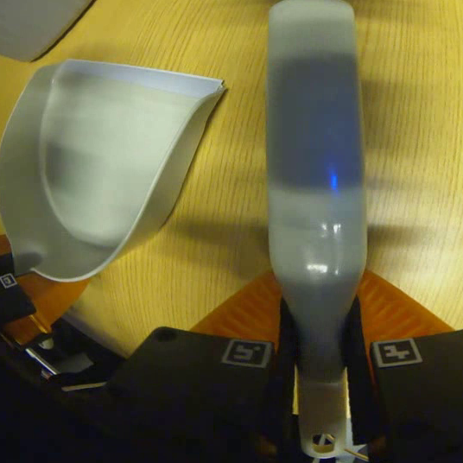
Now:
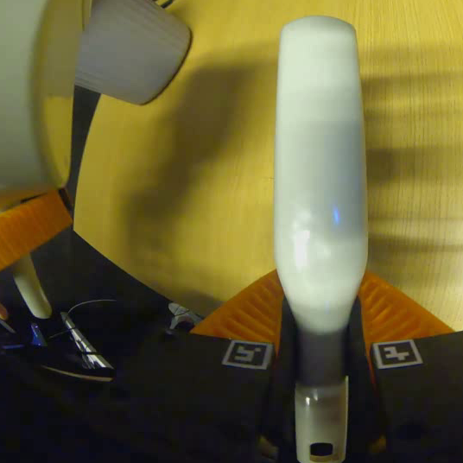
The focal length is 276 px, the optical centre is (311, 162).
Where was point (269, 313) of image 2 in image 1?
on the gripper
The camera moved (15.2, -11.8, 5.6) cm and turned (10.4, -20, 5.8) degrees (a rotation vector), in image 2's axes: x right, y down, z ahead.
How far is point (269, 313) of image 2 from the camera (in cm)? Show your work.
Same point in image 1: it moves with the camera, so can't triangulate
Depth ≈ 9.3 cm
